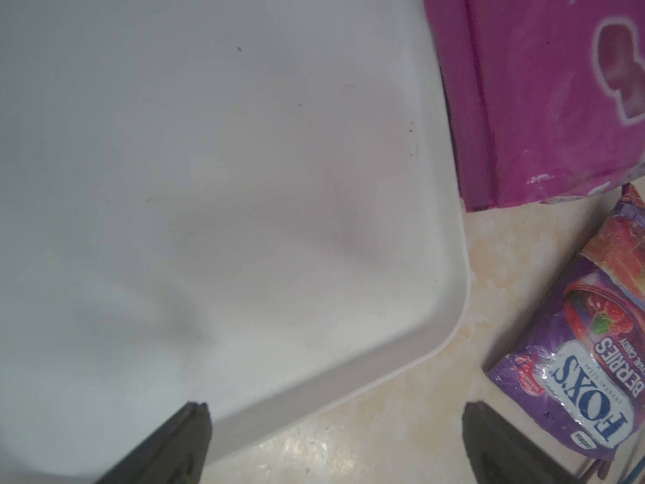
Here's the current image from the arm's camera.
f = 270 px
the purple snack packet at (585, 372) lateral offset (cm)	16.5 to the right
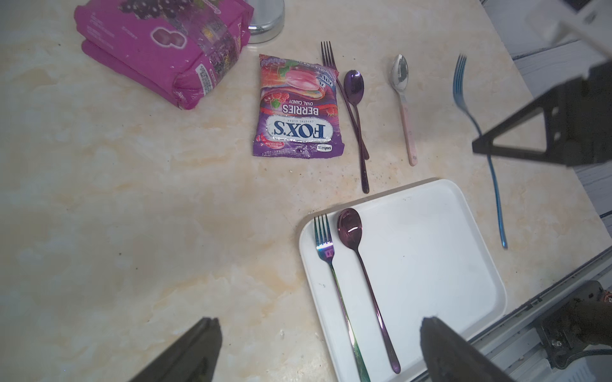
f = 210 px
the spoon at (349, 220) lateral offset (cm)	5.2 to the right
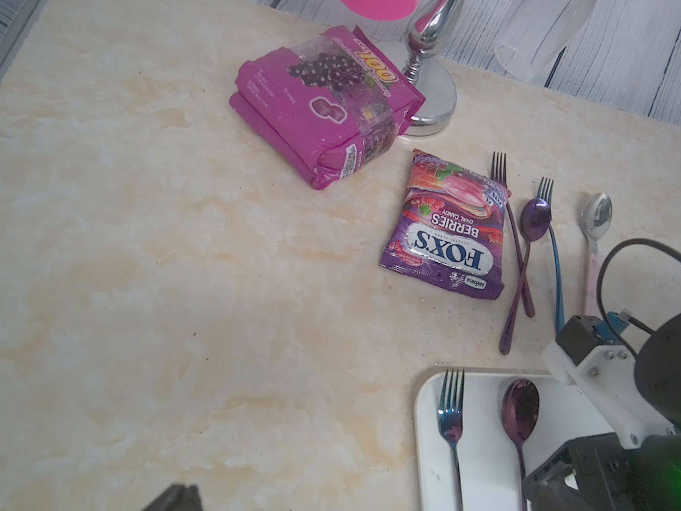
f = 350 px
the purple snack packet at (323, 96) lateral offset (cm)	2.6 to the left
